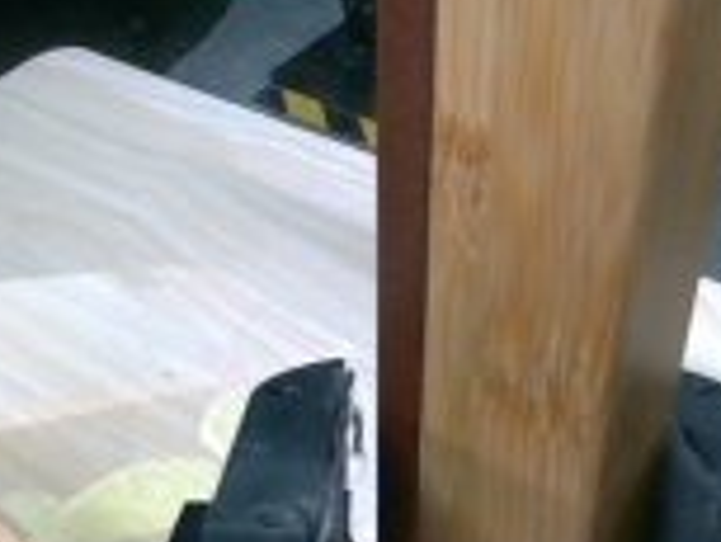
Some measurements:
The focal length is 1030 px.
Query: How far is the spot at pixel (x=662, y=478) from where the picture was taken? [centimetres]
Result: 8.2 cm.
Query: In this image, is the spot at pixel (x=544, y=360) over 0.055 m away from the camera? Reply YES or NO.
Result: YES.
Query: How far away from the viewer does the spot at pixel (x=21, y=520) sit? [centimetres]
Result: 21.8 cm.
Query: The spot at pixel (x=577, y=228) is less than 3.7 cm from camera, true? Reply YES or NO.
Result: NO.
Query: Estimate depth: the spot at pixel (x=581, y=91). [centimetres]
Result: 6.1 cm.
